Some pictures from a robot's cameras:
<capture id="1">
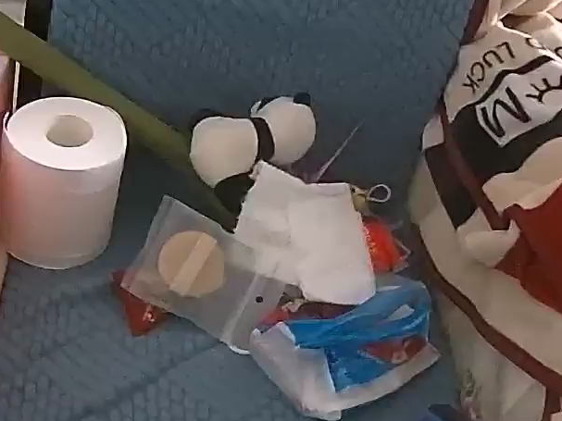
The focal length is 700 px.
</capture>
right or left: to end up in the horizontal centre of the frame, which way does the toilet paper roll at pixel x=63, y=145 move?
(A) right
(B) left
A
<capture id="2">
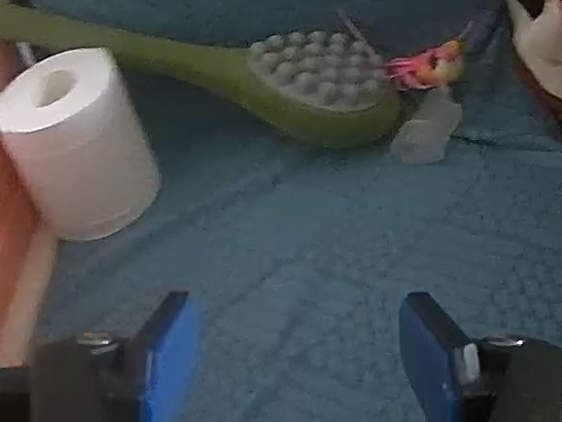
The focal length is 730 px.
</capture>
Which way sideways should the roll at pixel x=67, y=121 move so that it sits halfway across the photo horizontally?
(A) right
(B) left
A
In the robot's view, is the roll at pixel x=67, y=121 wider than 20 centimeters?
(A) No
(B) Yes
A
